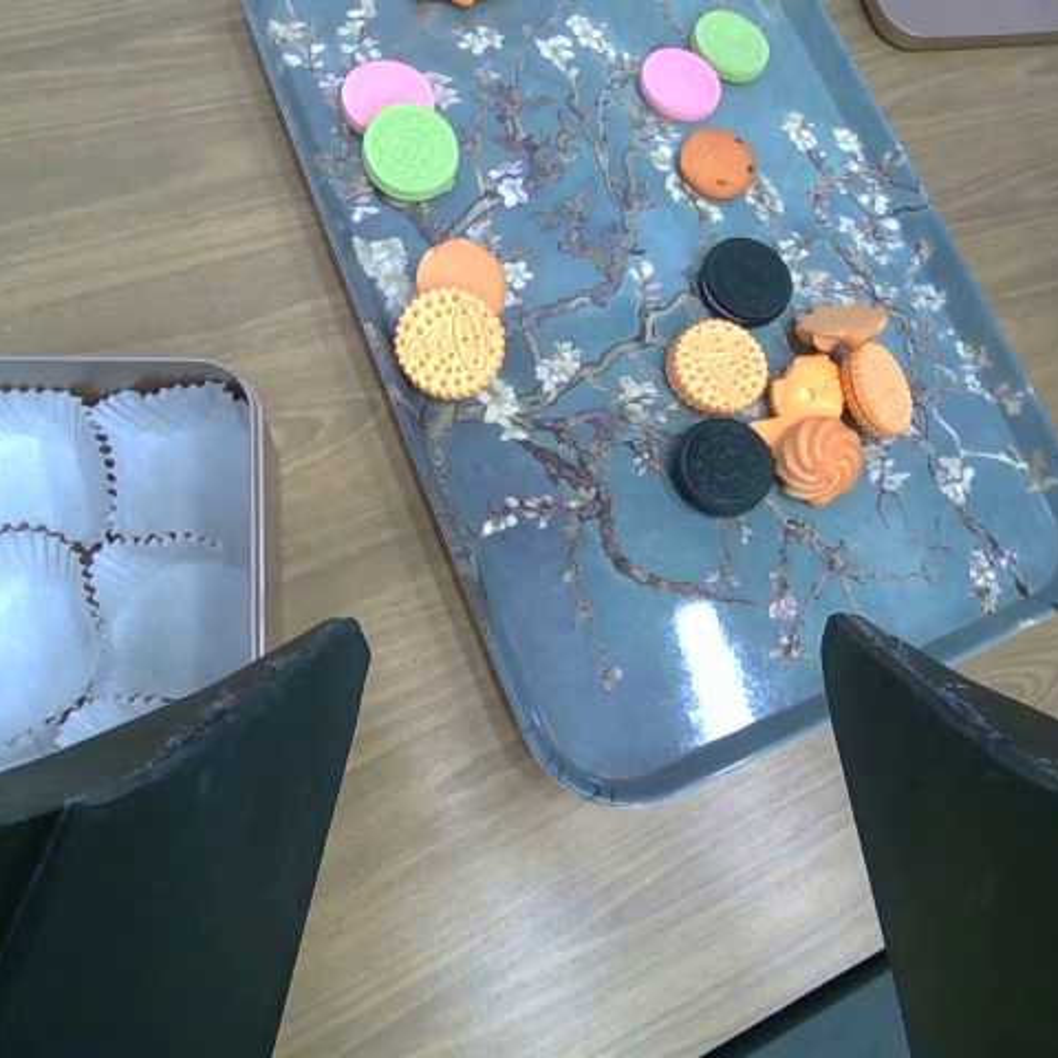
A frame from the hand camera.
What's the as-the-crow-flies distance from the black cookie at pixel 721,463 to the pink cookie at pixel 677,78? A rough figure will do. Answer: 22 cm
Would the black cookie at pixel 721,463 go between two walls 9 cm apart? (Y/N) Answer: Y
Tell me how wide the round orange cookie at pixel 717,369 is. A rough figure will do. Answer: 5 cm
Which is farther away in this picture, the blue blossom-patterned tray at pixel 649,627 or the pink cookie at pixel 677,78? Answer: the pink cookie
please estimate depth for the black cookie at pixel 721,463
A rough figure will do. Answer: 39 cm
